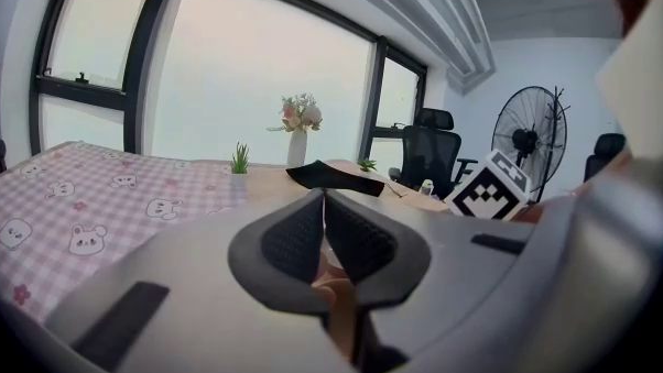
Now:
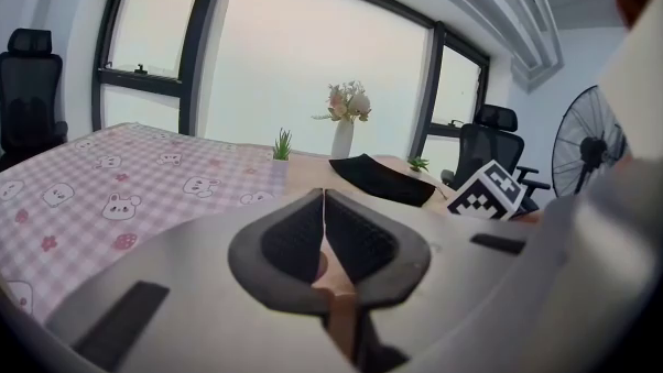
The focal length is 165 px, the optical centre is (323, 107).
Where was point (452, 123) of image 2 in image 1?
[394, 126]
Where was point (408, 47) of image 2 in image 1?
[353, 59]
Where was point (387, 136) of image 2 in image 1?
[336, 142]
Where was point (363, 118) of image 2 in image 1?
[315, 127]
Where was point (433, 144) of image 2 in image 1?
[378, 146]
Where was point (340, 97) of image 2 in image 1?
[293, 109]
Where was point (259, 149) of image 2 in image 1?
[214, 164]
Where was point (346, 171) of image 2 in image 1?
[302, 178]
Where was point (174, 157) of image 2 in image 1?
[129, 180]
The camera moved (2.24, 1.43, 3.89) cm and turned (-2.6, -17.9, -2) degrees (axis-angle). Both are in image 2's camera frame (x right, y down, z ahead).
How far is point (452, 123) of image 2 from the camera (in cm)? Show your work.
In image 1: (394, 126)
Lens distortion: too large to triangulate
Depth: about 138.6 cm
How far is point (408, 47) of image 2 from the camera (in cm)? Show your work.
In image 1: (353, 59)
Lens distortion: too large to triangulate
Depth: about 120.0 cm
